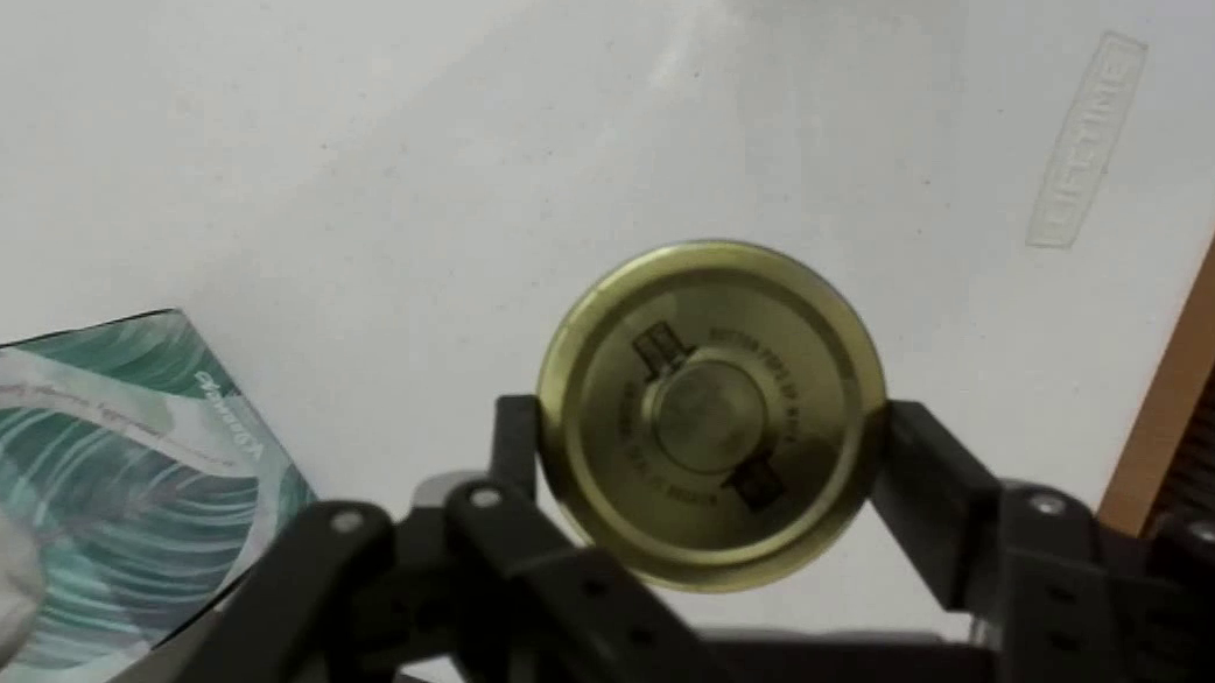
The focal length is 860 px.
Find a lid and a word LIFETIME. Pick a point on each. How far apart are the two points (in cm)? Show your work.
Lid: pixel (710, 417), depth ≈ 16.2 cm
Word LIFETIME: pixel (1090, 140), depth ≈ 30.9 cm
Gap in the image plane ≈ 18.5 cm
Depth gap = 30.9 − 16.2 = 14.7 cm
Total distance = √(gap in the image plane² + depth gap²) = √(18.5² + 14.7²) = 23.6 cm
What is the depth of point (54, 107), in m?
0.383
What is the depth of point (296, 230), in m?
0.373
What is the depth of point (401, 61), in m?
0.350
